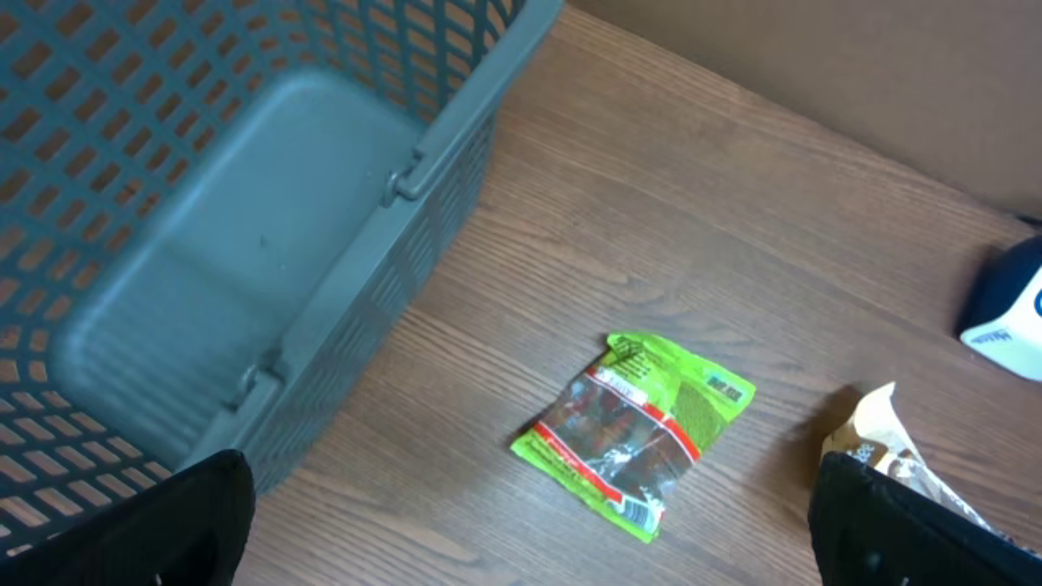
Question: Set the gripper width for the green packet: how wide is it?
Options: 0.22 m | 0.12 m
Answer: 0.12 m

